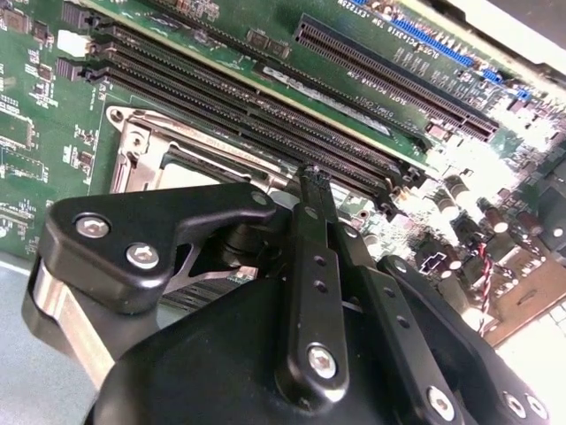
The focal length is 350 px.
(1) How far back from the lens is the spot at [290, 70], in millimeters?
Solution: Approx. 139 mm
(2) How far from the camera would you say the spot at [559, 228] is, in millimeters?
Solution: Approx. 165 mm
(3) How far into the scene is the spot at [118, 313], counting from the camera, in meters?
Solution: Approx. 0.071 m
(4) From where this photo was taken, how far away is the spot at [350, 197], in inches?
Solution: Approx. 6.8 in
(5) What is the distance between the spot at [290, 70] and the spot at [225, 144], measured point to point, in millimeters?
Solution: Approx. 44 mm
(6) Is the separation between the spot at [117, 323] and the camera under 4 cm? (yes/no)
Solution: No
